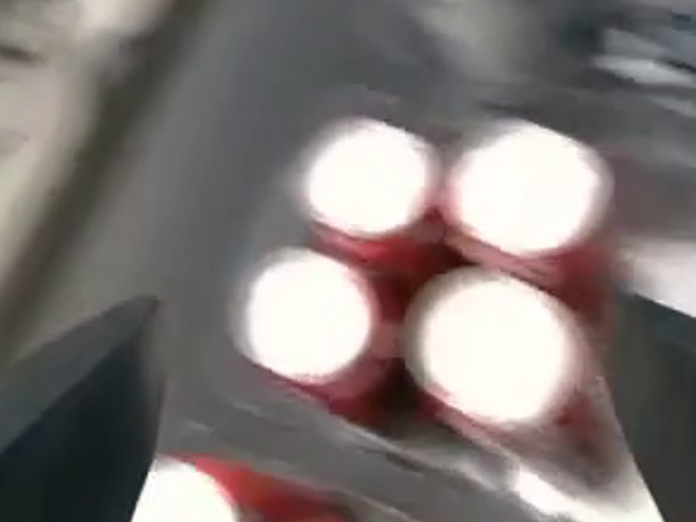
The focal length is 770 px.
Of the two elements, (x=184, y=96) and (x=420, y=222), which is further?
(x=184, y=96)

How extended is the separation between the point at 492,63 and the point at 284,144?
150mm

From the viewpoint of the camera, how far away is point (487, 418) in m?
0.288

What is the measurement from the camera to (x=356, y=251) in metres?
0.344

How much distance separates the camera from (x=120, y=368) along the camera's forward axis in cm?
9.1

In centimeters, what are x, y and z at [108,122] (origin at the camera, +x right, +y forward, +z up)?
(-19.5, 61.3, 11.2)

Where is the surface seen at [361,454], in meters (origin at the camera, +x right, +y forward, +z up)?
(0.006, 0.432, -0.105)

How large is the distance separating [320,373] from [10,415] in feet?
0.831

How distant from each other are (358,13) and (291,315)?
0.300m

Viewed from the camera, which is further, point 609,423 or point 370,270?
point 609,423

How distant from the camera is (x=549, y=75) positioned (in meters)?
0.467

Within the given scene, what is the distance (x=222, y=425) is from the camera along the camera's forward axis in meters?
0.473

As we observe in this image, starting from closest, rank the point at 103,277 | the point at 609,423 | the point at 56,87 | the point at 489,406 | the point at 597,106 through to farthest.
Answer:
1. the point at 489,406
2. the point at 609,423
3. the point at 597,106
4. the point at 103,277
5. the point at 56,87

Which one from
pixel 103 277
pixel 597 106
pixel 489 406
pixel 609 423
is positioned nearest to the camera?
pixel 489 406

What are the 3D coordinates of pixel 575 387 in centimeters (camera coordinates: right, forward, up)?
(9.2, 32.2, -5.1)

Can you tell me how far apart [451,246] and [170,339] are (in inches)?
9.25

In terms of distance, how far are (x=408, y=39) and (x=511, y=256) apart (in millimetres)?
262

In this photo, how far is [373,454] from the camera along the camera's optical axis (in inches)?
16.90

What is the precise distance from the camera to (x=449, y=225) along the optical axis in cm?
35.2

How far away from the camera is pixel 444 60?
49.8cm

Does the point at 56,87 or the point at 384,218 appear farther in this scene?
the point at 56,87

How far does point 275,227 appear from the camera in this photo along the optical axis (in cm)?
51.0

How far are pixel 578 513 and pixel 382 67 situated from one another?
30.2 cm
